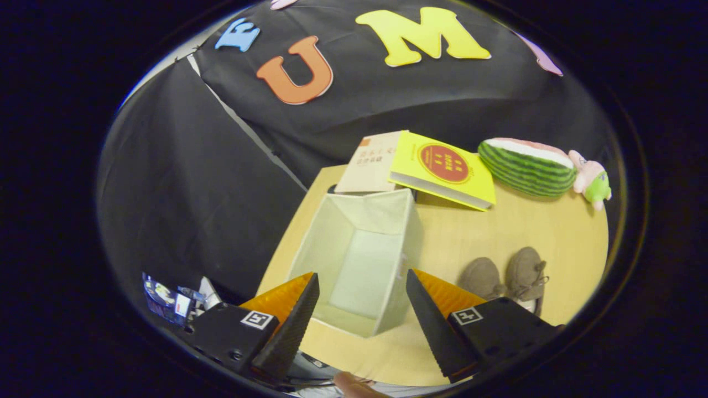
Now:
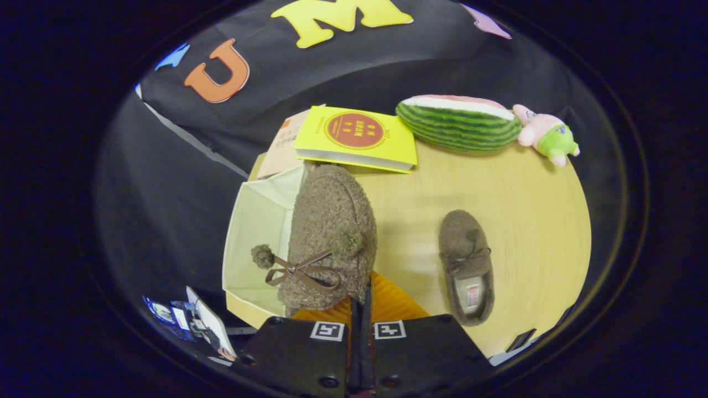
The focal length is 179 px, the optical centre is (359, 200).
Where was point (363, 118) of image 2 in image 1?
[450, 152]
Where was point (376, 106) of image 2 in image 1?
[450, 138]
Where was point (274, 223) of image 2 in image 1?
[342, 239]
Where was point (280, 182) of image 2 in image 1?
[376, 203]
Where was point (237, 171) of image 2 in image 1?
[294, 179]
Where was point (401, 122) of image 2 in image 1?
[481, 161]
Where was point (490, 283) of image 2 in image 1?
[540, 305]
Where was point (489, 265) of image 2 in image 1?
[542, 291]
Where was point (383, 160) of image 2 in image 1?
[470, 196]
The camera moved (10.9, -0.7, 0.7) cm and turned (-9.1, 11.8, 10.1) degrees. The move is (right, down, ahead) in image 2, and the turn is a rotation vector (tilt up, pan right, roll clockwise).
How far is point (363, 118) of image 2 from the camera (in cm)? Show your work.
Match in image 1: (450, 152)
Lens distortion: too large to triangulate
Depth ≈ 40.2 cm
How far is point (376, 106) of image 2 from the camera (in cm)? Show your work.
Match in image 1: (450, 138)
Lens distortion: too large to triangulate
Depth ≈ 54.3 cm
